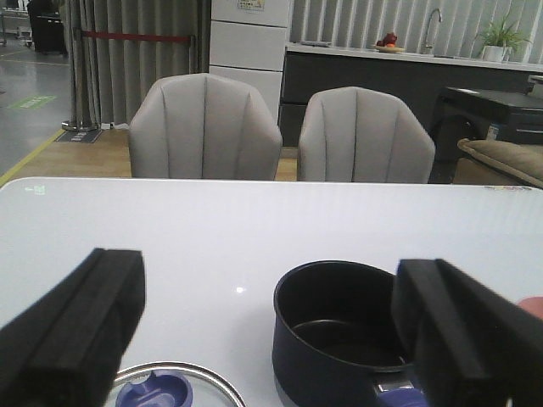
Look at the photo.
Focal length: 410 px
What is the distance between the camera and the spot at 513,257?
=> 75.0 centimeters
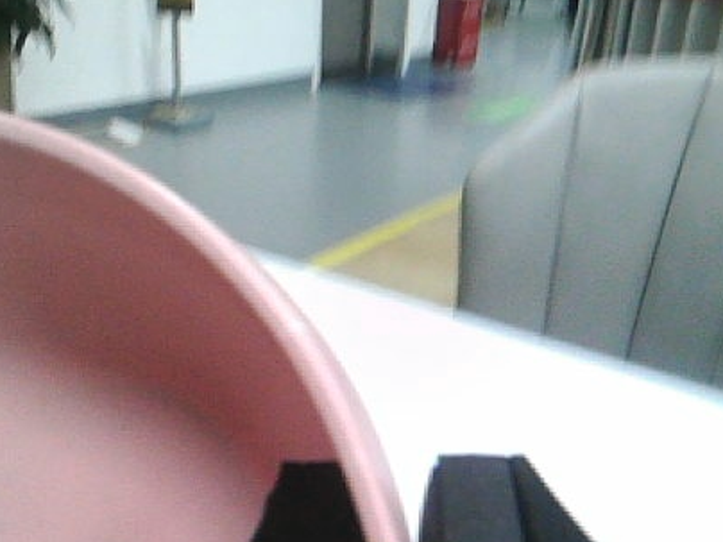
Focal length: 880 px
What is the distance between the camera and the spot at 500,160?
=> 112.8 centimeters
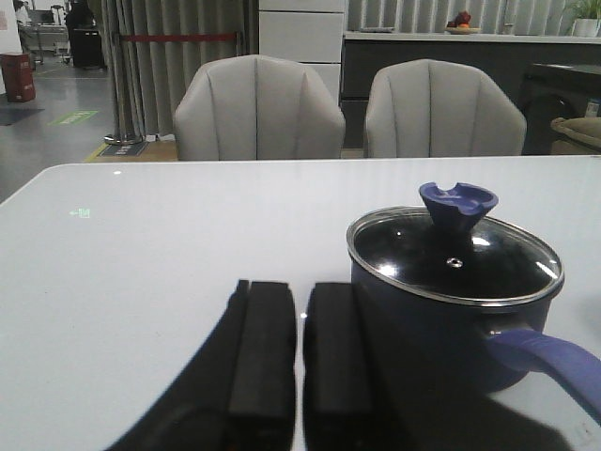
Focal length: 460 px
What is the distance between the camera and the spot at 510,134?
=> 136.0 centimeters
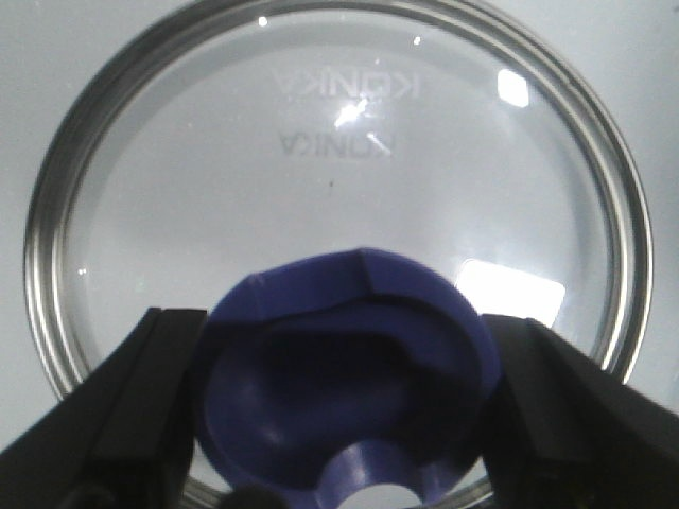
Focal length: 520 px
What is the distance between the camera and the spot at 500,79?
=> 14.3 centimeters
